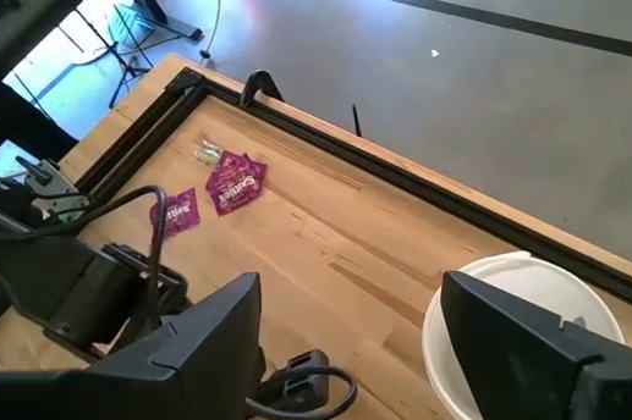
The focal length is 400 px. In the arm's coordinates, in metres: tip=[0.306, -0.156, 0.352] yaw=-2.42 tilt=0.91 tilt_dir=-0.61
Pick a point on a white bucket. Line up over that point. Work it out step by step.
White bucket: pixel (527, 276)
Spot straight below the gripper: (433, 401)
Gap right in the picture ≈ 0.095 m
Gap up in the picture ≈ 0.087 m
Picture right, in the arm's axes = (cos(yaw), sin(yaw)) = (cos(-2.42), sin(-2.42)) = (-0.751, -0.661)
Picture up, in the arm's axes = (-sin(yaw), cos(yaw)) = (0.661, -0.751)
Move = gap right * picture right + gap up * picture up = 0.095 * (-0.751, -0.661) + 0.087 * (0.661, -0.751) = (-0.014, -0.128) m
Goal = tip + move = (0.306, -0.156) + (-0.014, -0.128) = (0.292, -0.284) m
Distance to move = sqrt((-0.014)^2 + (-0.128)^2) = 0.129 m
Lined up already (within 0.02 m)? 0.129 >= 0.02, so no
